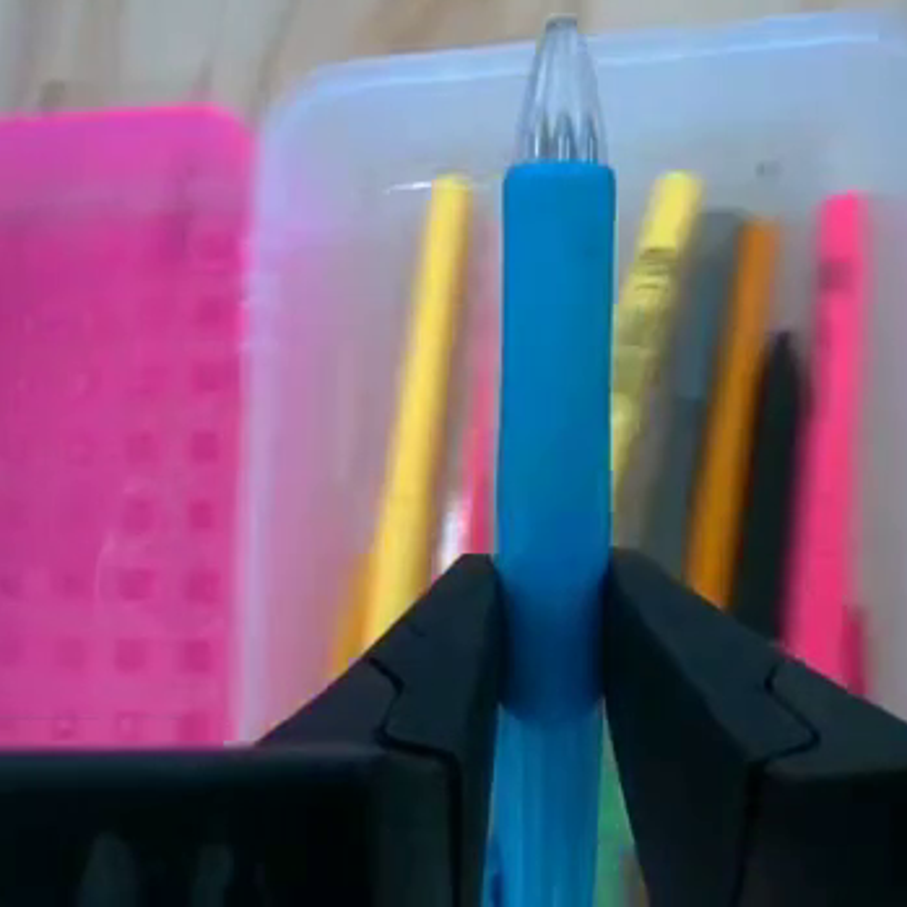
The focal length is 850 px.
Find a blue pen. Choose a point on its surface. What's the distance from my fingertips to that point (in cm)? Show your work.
Where the fingertips would meet: pixel (557, 597), depth ≈ 11.0 cm
Blue pen: pixel (557, 336), depth ≈ 9.2 cm
Ahead = object depth - fingertip depth = 9.2 - 11.0 = -1.8 cm
Right of the fingertips ≈ -0.2 cm
Down from the fingertips ≈ -3.1 cm
Distance = √(ahead² + right² + down²) = √((-1.8)² + (-0.2)² + (-3.1)²) = 3.6 cm
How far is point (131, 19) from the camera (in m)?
0.23
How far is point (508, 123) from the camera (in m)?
0.18
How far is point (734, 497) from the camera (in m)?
0.17
